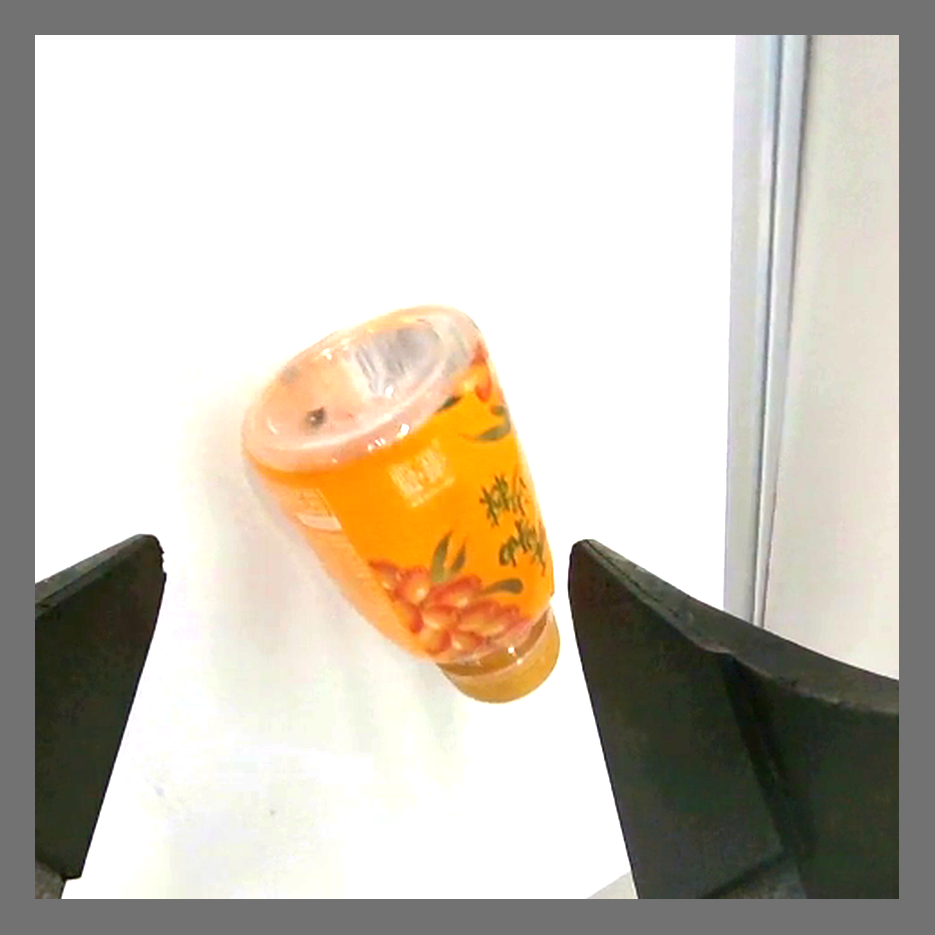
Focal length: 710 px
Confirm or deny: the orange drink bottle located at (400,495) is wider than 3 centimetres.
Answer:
Yes.
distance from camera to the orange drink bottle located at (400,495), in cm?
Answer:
14.8
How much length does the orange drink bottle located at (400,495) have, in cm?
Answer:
11.2
